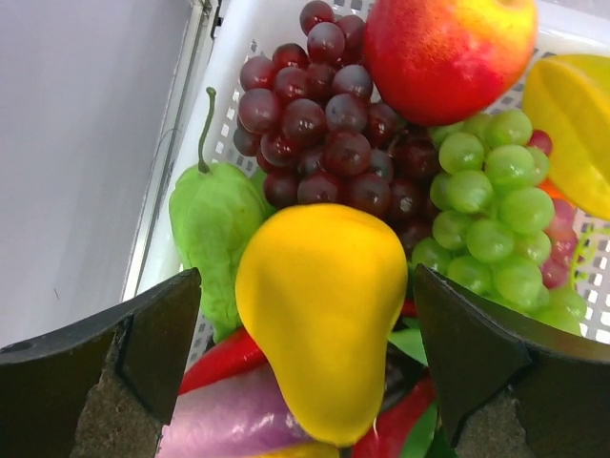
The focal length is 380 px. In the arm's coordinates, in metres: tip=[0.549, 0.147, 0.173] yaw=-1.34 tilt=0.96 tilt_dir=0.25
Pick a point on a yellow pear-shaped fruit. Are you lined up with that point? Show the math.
Yellow pear-shaped fruit: at (324, 305)
Spot straight below the gripper: (306, 277)
Gap right in the image ≈ 0.007 m
Gap up in the image ≈ -0.008 m
Image right, in the arm's axes = (cos(yaw), sin(yaw)) = (cos(-1.34), sin(-1.34)) = (0.229, -0.973)
Image up, in the arm's axes = (-sin(yaw), cos(yaw)) = (0.973, 0.229)
Move = gap right × image right + gap up × image up = 0.007 × (0.229, -0.973) + (-0.008) × (0.973, 0.229) = (-0.006, -0.009) m
New position = tip + move = (0.549, 0.147) + (-0.006, -0.009) = (0.543, 0.138) m
Length of the move = √((-0.006)² + (-0.009)²) = 0.011 m
Lined up (within 0.02 m)? 0.011 < 0.02, so yes
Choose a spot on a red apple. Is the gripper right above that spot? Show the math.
Red apple: at (448, 47)
Spot straight below the gripper: (306, 277)
Gap right in the image ≈ 0.057 m
Gap up in the image ≈ 0.091 m
Image right, in the arm's axes = (cos(yaw), sin(yaw)) = (cos(-1.34), sin(-1.34)) = (0.229, -0.973)
Image up, in the arm's axes = (-sin(yaw), cos(yaw)) = (0.973, 0.229)
Move = gap right × image right + gap up × image up = 0.057 × (0.229, -0.973) + 0.091 × (0.973, 0.229) = (0.102, -0.035) m
New position = tip + move = (0.549, 0.147) + (0.102, -0.035) = (0.651, 0.112) m
Length of the move = √(0.102² + (-0.035)²) = 0.108 m
Lined up (within 0.02 m)? 0.108 ≥ 0.02, so no
